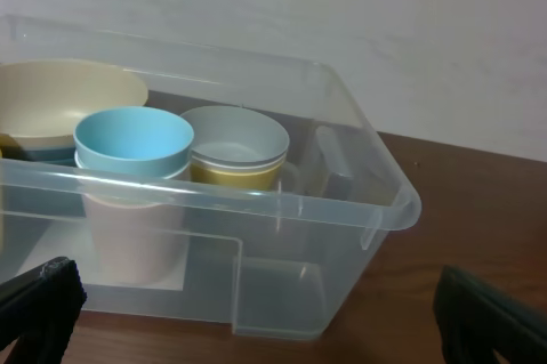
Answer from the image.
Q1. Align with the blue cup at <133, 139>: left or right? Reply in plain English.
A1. Left!

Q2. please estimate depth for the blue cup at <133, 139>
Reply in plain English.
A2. Approximately 10.5 inches.

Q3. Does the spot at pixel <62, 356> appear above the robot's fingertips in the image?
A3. No.

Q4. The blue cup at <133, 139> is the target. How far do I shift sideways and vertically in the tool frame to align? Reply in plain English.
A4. The gripper should go 3.4 inches left and 1.1 inches down.

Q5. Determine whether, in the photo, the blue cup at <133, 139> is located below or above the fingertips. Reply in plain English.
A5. In the photo, the blue cup at <133, 139> is above the fingertips.

